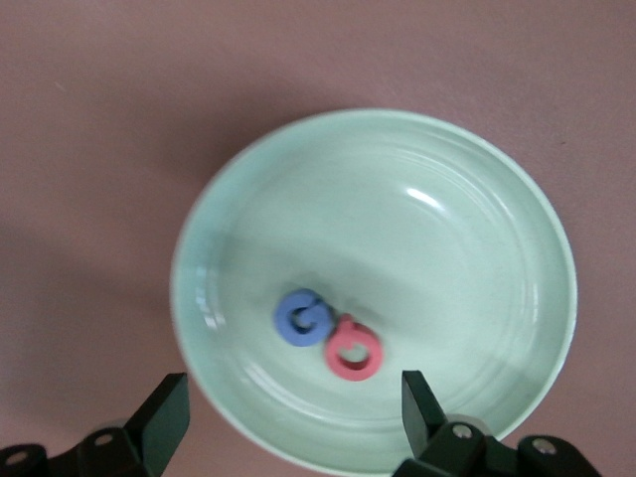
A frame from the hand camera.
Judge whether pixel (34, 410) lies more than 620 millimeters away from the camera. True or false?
false
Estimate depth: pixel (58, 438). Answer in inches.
10.4
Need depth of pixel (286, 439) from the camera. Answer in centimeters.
22.1
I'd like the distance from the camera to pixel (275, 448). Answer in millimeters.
216
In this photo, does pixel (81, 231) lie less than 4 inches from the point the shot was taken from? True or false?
false
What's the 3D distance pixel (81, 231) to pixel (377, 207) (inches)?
6.6
